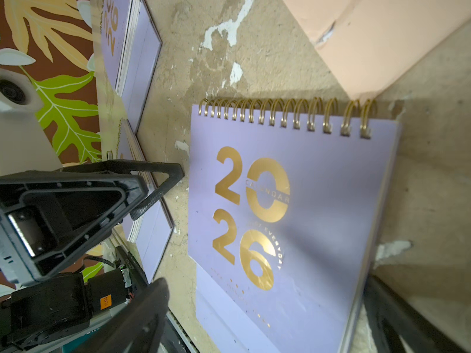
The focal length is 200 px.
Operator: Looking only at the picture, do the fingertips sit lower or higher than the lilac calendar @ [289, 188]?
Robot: lower
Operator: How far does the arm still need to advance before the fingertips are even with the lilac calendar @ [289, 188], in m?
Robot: about 0.037 m
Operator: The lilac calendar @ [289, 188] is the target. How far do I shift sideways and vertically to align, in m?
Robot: right 0.013 m, then up 0.031 m
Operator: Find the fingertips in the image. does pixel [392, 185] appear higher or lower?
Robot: higher
